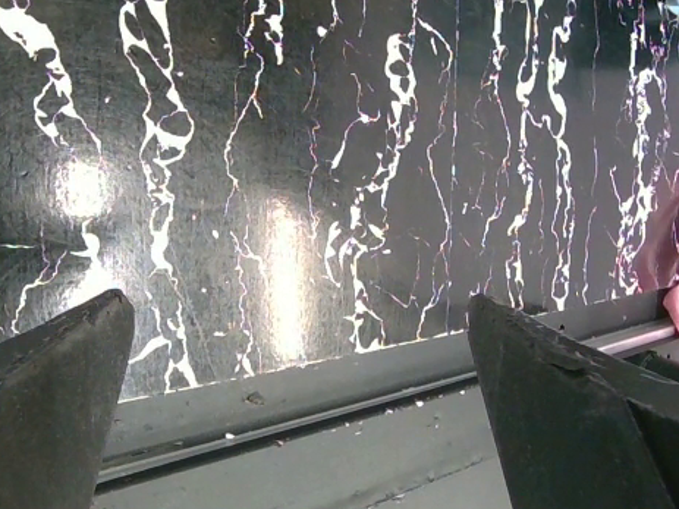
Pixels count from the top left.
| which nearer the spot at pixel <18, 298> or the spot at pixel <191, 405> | The spot at pixel <18, 298>. |
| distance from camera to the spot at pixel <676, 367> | 21.0 inches. |
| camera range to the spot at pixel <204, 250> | 11.7 inches. |
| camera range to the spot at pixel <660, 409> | 3.1 inches. |
